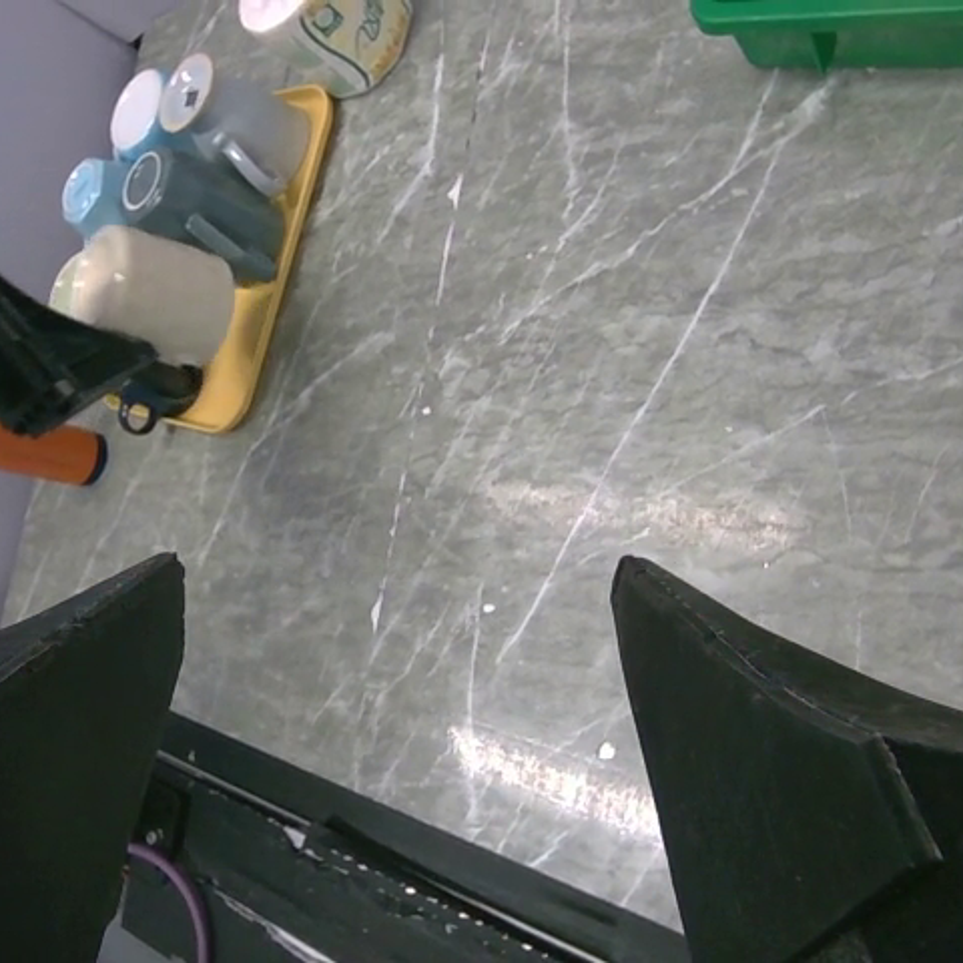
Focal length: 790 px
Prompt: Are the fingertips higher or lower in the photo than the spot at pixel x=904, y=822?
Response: In the photo, the fingertips appear higher than the spot at pixel x=904, y=822.

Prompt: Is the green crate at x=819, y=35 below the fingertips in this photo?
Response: No.

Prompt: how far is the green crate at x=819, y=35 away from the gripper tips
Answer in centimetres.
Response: From the end effector fingertips to the green crate at x=819, y=35 it is 38.9cm.

